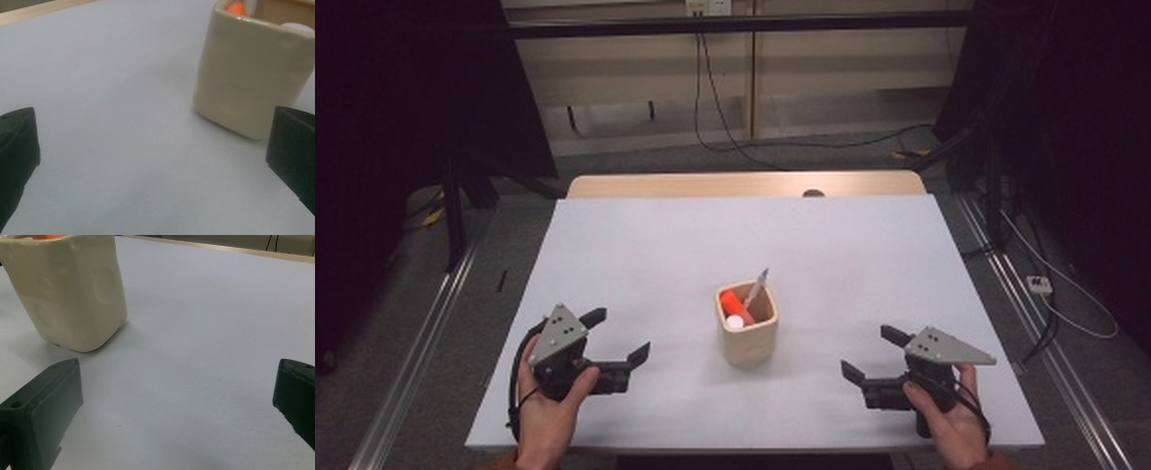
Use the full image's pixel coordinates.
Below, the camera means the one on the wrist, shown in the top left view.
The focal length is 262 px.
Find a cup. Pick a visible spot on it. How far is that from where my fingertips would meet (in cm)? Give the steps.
Where the fingertips would meet: pixel (149, 119), depth ≈ 11.4 cm
Cup: pixel (262, 59), depth ≈ 18.5 cm
Ahead = object depth - fingertip depth = 18.5 - 11.4 = 7.1 cm
Right of the fingertips ≈ 8.6 cm
Down from the fingertips ≈ -3.8 cm
Distance = √(ahead² + right² + down²) = √(7.1² + 8.6² + (-3.8)²) = 11.8 cm
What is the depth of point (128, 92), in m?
0.289
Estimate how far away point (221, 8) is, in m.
0.195
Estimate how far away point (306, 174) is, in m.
0.076
